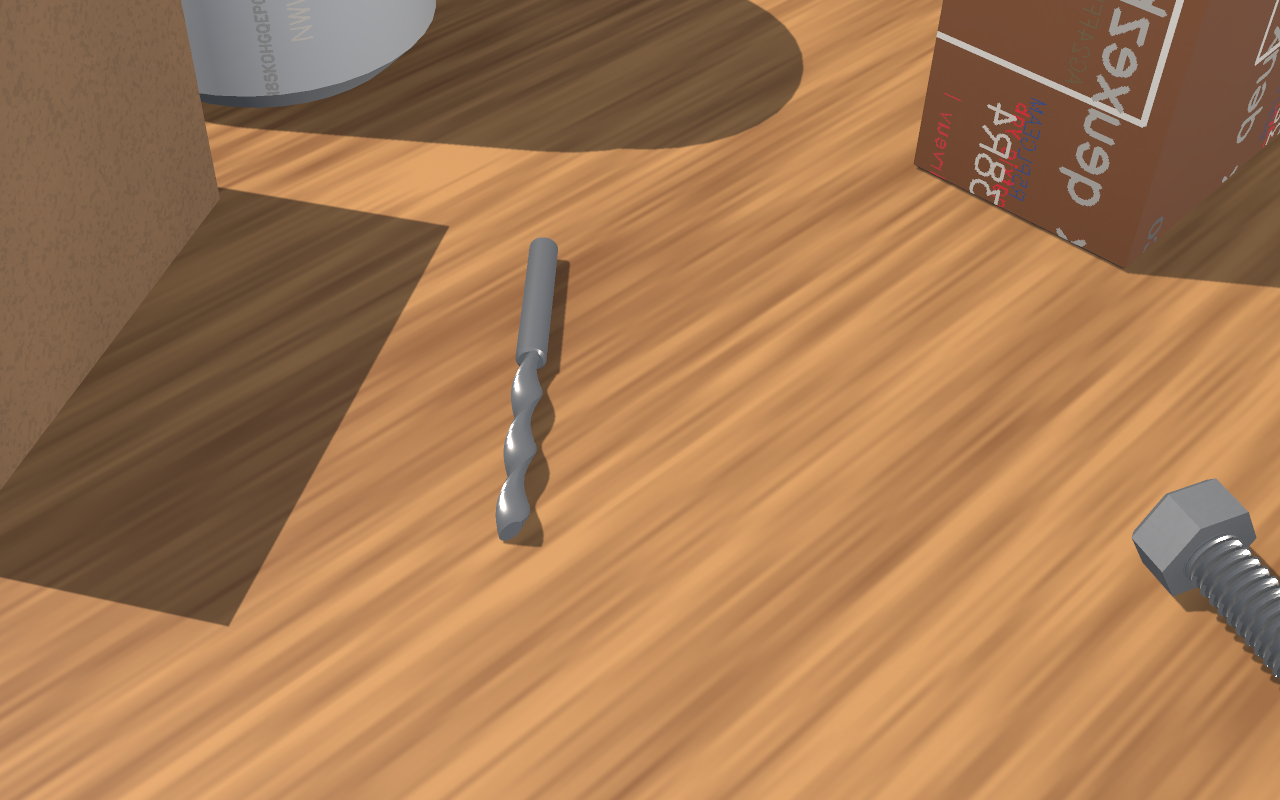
Say which is nearer to the lens: pixel (138,191) or pixel (94,685).
Pixel (94,685).

Is pixel (1173,408) more distant from the camera than 4.6 inches?
Yes.

Distance of pixel (215,178) from the lens?
9.4 inches.

how far away is pixel (1114,30) from the camera in this shot
8.5 inches.

Distance, pixel (1114,30) to pixel (215,178)?
5.4 inches.

